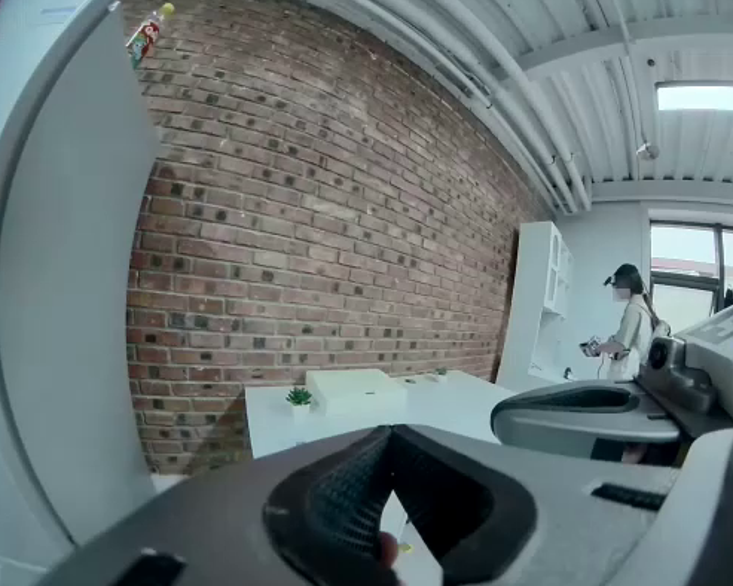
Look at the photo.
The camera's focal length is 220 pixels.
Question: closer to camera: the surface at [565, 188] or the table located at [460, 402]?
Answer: the table located at [460, 402]

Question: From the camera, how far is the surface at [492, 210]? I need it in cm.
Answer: approx. 147.3 cm

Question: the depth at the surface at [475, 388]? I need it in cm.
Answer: approx. 100.2 cm

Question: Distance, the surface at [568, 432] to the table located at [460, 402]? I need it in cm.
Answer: approx. 90.5 cm

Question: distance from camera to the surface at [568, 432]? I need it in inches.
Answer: approx. 2.8 in

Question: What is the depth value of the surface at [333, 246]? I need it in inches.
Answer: approx. 35.4 in

